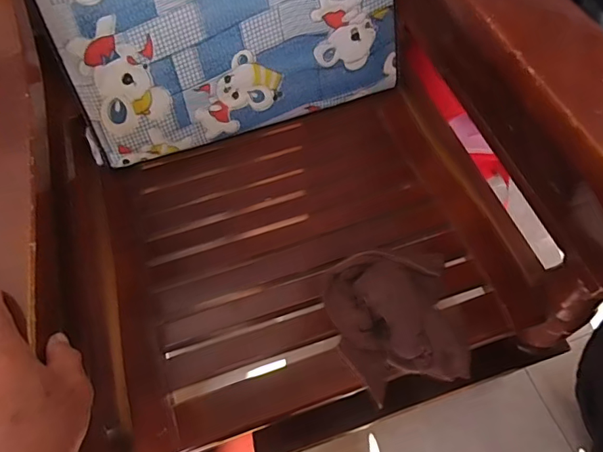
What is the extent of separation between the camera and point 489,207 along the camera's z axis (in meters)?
0.71

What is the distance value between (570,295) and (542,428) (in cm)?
36.8

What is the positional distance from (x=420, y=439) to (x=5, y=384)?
700 millimetres

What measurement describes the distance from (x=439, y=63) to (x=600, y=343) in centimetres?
42.1

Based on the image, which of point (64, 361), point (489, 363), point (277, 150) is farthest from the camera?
point (277, 150)

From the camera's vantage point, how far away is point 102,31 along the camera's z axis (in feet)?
2.09

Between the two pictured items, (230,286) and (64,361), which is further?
(230,286)

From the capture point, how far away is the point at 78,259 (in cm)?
56.9

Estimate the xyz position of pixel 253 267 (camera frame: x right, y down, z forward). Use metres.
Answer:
(-0.071, 0.062, 0.700)

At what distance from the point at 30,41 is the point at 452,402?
33.58 inches

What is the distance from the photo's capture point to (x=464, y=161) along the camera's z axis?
750mm

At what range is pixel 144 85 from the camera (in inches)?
27.05

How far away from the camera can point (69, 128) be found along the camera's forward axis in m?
0.72

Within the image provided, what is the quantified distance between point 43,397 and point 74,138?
0.51 m

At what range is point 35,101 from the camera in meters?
0.52

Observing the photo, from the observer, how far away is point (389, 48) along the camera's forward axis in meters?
0.77

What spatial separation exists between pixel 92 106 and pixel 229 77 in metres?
0.20

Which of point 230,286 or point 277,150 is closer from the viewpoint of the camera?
point 230,286

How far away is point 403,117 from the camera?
782 millimetres

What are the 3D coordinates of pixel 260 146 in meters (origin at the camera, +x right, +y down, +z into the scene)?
(-0.069, -0.134, 0.794)

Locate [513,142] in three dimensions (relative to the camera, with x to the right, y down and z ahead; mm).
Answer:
(268, -106, 594)

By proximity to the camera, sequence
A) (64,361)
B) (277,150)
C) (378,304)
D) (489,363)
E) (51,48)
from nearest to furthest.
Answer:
1. (64,361)
2. (378,304)
3. (51,48)
4. (489,363)
5. (277,150)

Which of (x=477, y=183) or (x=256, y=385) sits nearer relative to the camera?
(x=477, y=183)
